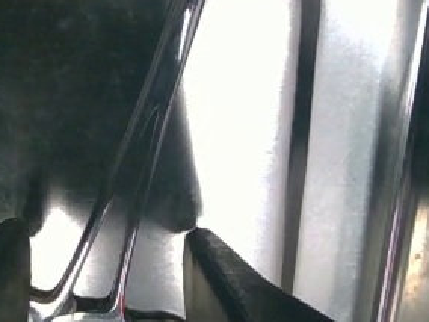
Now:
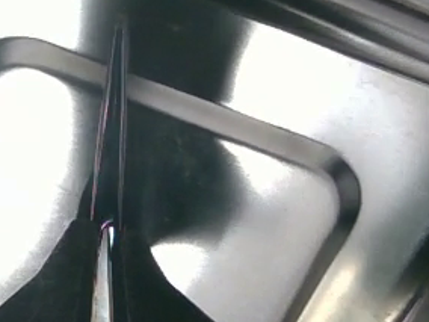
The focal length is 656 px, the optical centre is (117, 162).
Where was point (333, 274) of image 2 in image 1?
[323, 64]
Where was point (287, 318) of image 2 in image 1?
[298, 130]
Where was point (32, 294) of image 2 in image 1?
on the gripper
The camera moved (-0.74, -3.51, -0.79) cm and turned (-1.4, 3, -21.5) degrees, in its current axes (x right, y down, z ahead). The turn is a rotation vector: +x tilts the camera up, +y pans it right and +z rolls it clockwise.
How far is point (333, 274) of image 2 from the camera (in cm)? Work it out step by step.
Same point in image 1: (323, 64)
Lens distortion: small
Corrected for the turn = (323, 64) rotated by (1.4, -3, 21.5) degrees = (311, 125)
Disparity in y = 125 - 274 = -149 px
Pixels from centre = 125 - 162 = -37 px
Depth = (focal length · move down - pixels from centre · move ahead) / disparity = (656 · (-3.51) - (-37) · (-0.79)) / (-149) = (-2302.56 - 29.23) / (-149) = -2331.79 / (-149) = 15.6 cm
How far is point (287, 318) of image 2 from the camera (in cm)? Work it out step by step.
Same point in image 1: (298, 130)
Lens distortion: small
Corrected for the turn = (298, 130) rotated by (1.4, -3, 21.5) degrees = (264, 176)
Disparity in y = 176 - 318 = -142 px
Pixels from centre = 176 - 162 = 14 px
Depth = (focal length · move down - pixels from centre · move ahead) / disparity = (656 · (-3.51) - 14 · (-0.79)) / (-142) = (-2302.56 - (-11.06)) / (-142) = -2291.5 / (-142) = 16.1 cm
